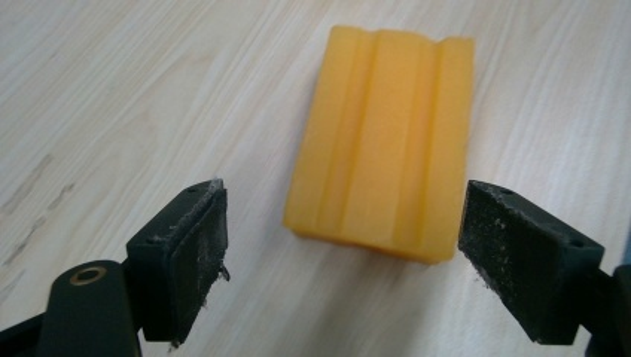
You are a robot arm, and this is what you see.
Can you estimate how wide the yellow-orange ridged block actually is? I need it in cm. A rough figure will do. Spell it out.
=> Seven centimetres
